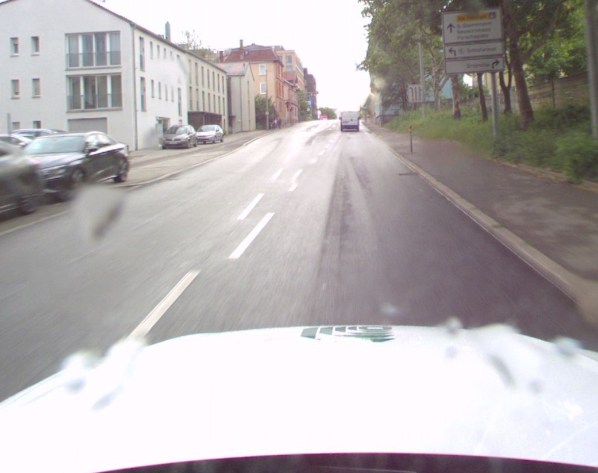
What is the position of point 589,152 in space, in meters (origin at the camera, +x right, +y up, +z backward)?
(5.26, 1.47, -9.64)

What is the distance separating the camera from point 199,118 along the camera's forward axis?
173 feet

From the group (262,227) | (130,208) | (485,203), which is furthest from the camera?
(130,208)

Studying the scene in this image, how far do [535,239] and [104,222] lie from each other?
6358 mm

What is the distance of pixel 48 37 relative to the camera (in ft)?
116

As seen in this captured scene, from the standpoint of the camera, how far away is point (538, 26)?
23.9 m

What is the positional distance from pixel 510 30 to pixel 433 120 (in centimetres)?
1428

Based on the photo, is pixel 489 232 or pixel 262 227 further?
pixel 262 227

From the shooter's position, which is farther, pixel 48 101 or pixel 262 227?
pixel 48 101

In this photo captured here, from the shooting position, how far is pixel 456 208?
30.4 feet

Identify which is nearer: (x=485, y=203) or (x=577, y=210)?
(x=577, y=210)

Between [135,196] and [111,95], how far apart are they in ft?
87.7

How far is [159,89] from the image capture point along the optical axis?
41003 millimetres

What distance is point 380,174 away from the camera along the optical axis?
15015 mm

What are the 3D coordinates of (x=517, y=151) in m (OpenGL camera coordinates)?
(5.88, 2.21, -14.44)

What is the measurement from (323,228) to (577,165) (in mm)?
5621

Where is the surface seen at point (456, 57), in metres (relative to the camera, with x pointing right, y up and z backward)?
(5.38, 5.92, -17.81)

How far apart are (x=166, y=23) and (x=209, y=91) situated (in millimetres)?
9643

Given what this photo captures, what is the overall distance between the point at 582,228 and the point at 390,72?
48415mm

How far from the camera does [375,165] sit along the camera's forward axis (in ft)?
57.3

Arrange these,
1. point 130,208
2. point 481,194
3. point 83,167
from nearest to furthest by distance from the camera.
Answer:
point 481,194 < point 130,208 < point 83,167

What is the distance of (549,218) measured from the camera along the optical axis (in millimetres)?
7339

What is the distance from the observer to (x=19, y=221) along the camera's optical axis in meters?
9.69
